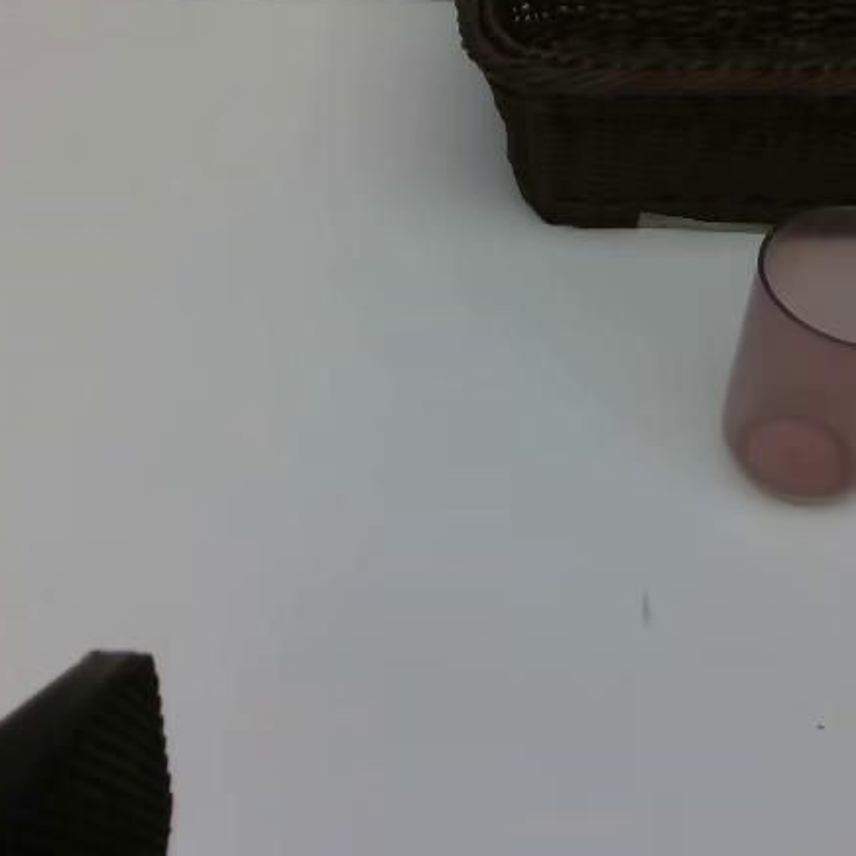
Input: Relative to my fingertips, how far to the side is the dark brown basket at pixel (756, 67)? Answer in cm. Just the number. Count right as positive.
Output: 8.9
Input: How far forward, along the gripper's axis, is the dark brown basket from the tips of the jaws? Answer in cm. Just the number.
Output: 36.8
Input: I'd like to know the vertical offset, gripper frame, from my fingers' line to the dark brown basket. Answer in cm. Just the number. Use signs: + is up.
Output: 1.0
